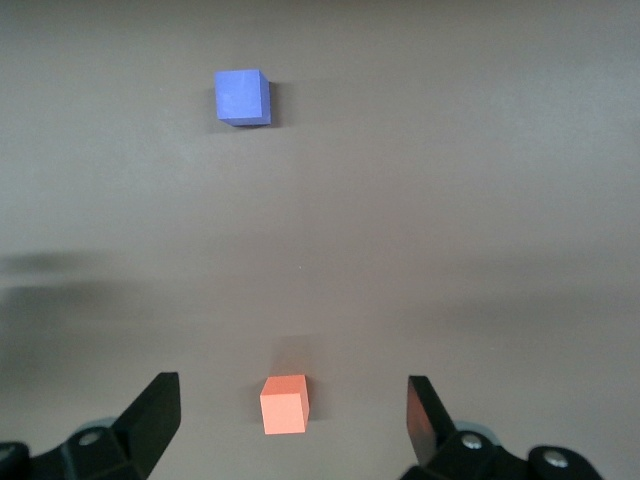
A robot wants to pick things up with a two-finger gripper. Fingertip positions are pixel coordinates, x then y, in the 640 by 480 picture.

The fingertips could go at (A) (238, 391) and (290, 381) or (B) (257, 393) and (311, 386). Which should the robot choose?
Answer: B

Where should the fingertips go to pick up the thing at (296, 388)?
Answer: [[259, 404], [312, 400]]

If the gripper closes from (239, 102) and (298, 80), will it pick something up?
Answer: No

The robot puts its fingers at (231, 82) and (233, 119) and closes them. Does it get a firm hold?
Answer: No

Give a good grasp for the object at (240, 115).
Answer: [[245, 66], [246, 132]]

